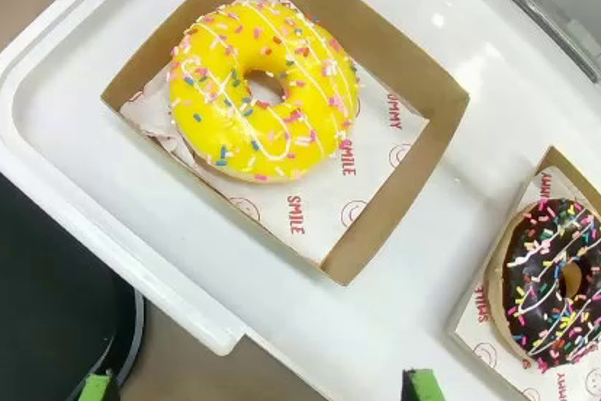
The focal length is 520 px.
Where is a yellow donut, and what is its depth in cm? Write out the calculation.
Pixel: (254, 138)
Edge pixels: (194, 25), (325, 156)
Apparent span = sqrt((325 - 194)**2 + (156 - 25)**2) = 185 px
Real span ~ 8.7 cm
Distance = focal length * real span / apparent span = 520 * 8.7 / 185 = 24.5 cm
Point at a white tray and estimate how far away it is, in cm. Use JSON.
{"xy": [205, 268], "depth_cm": 24.5}
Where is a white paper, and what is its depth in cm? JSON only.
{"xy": [308, 211], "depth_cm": 25.5}
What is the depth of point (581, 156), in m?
0.30
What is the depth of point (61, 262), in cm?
24.4
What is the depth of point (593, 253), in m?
0.24
